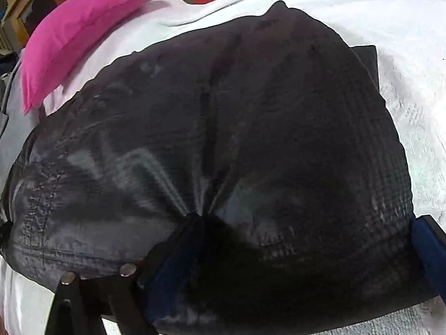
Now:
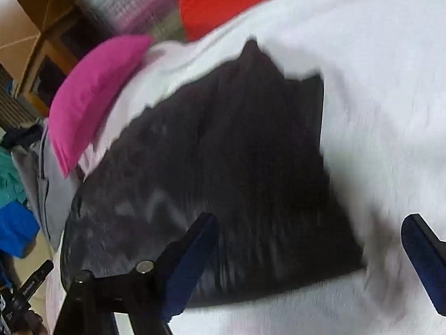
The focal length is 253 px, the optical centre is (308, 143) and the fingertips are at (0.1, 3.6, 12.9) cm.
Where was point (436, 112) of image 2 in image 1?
out of view
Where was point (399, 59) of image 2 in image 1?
out of view
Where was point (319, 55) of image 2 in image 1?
[361, 37]
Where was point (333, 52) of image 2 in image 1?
[377, 38]
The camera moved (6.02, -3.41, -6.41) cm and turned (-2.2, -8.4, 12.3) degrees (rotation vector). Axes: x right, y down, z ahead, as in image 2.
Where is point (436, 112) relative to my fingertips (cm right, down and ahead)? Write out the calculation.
Match in image 1: out of view, so can't triangulate
Estimated depth: about 22.2 cm
Right of the camera: about 12.4 cm
Down from the camera: about -3.0 cm
From the fingertips = (right, down, depth) - fingertips = (12.4, -3.0, 22.2) - (0.1, 3.6, 12.9) = (12.3, -6.6, 9.3) cm
If I closed now, would that point be between the fingertips? no
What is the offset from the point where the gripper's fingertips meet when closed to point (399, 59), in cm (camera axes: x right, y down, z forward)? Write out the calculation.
Match in image 1: out of view, so can't triangulate
Estimated depth: about 27.6 cm
Right of the camera: about 10.9 cm
Down from the camera: about -10.0 cm
From the fingertips = (right, down, depth) - fingertips = (10.9, -10.0, 27.6) - (0.1, 3.6, 12.9) = (10.8, -13.6, 14.7) cm
If I closed now, would that point be between the fingertips? no
